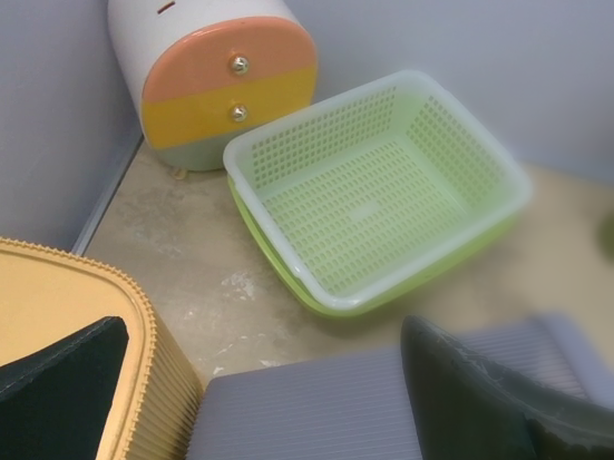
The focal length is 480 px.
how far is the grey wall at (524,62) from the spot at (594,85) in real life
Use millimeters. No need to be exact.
106 millimeters.

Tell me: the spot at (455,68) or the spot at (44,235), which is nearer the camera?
The spot at (44,235).

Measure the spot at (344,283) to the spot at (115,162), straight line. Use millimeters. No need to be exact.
381 millimeters.

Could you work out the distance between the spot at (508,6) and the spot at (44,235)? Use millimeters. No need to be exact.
665 millimeters.

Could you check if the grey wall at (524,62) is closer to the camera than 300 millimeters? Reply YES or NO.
NO.

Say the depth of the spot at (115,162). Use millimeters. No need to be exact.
704 millimeters.

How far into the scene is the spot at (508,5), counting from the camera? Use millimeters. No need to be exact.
639 millimeters.

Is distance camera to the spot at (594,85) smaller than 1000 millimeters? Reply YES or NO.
YES.

